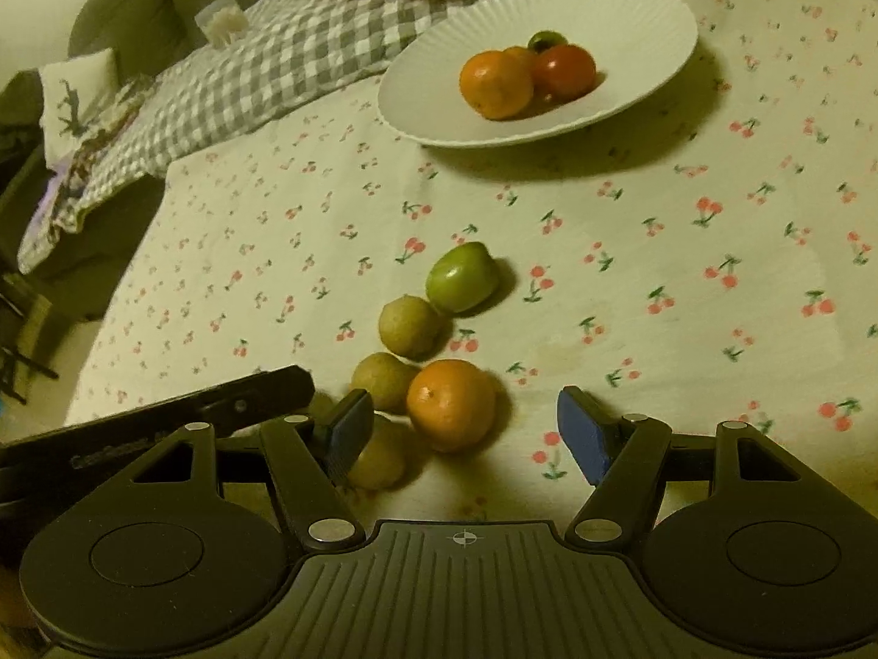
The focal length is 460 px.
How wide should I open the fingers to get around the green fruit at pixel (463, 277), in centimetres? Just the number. 3.4
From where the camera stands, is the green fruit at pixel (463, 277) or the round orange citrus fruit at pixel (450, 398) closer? round orange citrus fruit
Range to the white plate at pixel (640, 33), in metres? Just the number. 0.249
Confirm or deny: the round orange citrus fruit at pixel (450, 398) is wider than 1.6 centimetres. yes
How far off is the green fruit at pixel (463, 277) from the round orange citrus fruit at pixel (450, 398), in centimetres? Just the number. 5.6
